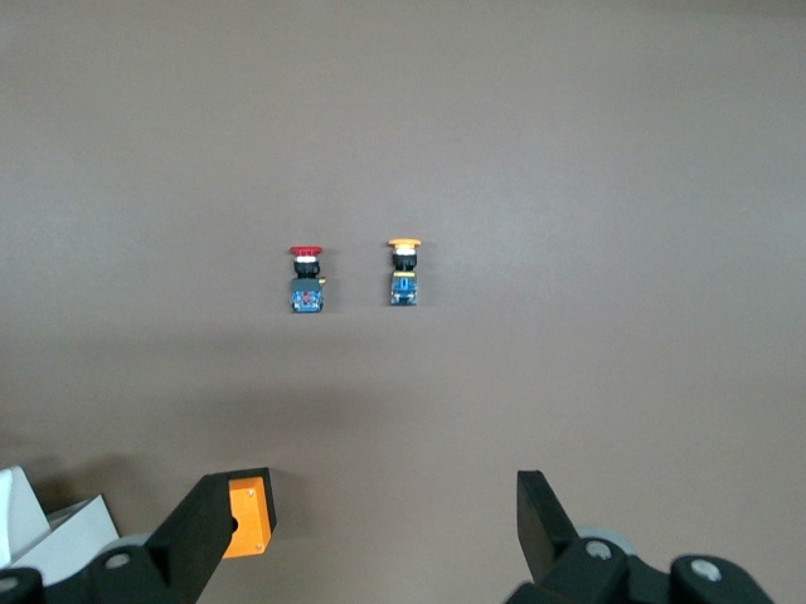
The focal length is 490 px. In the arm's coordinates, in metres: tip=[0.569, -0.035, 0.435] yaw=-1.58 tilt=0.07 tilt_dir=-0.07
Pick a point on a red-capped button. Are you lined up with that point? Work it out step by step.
Red-capped button: at (306, 278)
Spot straight below the gripper: (392, 337)
Gap right in the picture ~ -0.099 m
Gap up in the picture ~ 0.074 m
Picture right, in the arm's axes = (cos(yaw), sin(yaw)) = (cos(-1.58), sin(-1.58)) = (-0.009, -1.000)
Picture up, in the arm's axes = (-sin(yaw), cos(yaw)) = (1.000, -0.009)
Move = gap right * picture right + gap up * picture up = -0.099 * (-0.009, -1.000) + 0.074 * (1.000, -0.009) = (0.075, 0.098) m
Goal = tip + move = (0.569, -0.035) + (0.075, 0.098) = (0.644, 0.063) m
Length of the move = sqrt(0.075**2 + 0.098**2) = 0.123 m
Lined up (within 0.02 m)? 0.123 >= 0.02, so no
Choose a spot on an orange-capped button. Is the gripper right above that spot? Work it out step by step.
Orange-capped button: at (403, 273)
Spot straight below the gripper: (392, 337)
Gap right in the picture ~ 0.014 m
Gap up in the picture ~ 0.078 m
Picture right, in the arm's axes = (cos(yaw), sin(yaw)) = (cos(-1.58), sin(-1.58)) = (-0.009, -1.000)
Picture up, in the arm's axes = (-sin(yaw), cos(yaw)) = (1.000, -0.009)
Move = gap right * picture right + gap up * picture up = 0.014 * (-0.009, -1.000) + 0.078 * (1.000, -0.009) = (0.078, -0.015) m
Goal = tip + move = (0.569, -0.035) + (0.078, -0.015) = (0.647, -0.050) m
Length of the move = sqrt(0.078**2 + (-0.015)**2) = 0.079 m
Lined up (within 0.02 m)? 0.079 >= 0.02, so no
